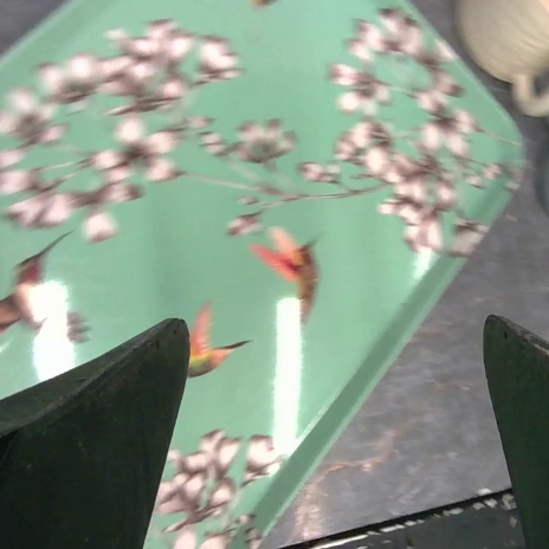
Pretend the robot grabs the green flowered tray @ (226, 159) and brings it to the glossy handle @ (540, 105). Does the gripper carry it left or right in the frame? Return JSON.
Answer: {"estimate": "right"}
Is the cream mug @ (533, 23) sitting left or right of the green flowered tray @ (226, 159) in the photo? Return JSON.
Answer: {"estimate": "right"}
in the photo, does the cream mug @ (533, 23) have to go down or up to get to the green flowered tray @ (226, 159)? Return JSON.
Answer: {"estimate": "down"}
